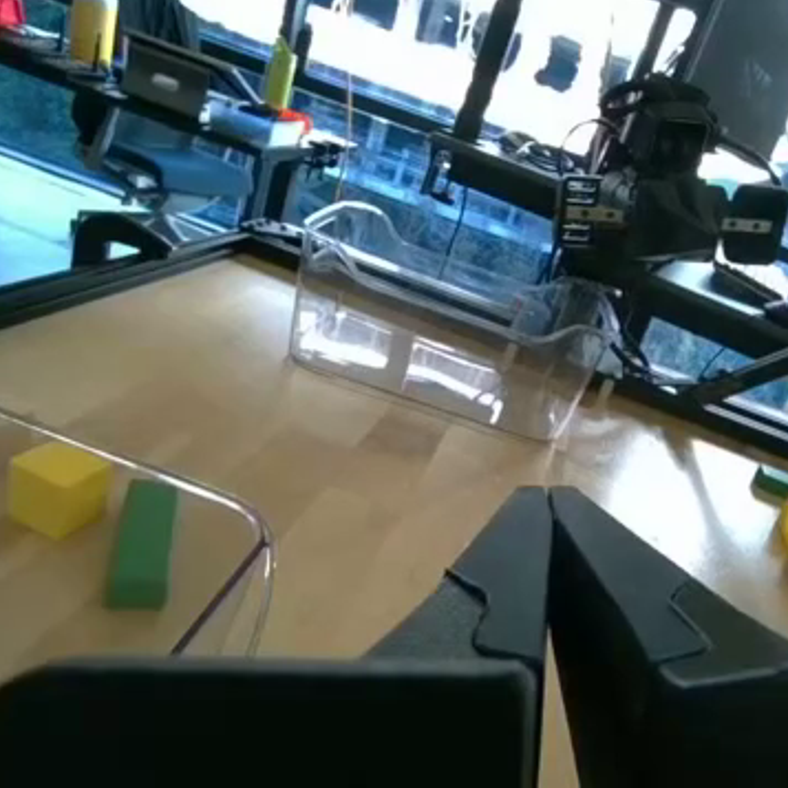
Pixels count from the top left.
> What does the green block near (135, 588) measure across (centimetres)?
That'd be about 2.4 cm.
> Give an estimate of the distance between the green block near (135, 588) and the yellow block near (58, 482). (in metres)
Approximately 0.066 m.
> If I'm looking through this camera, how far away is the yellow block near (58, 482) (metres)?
Estimated at 0.327 m.
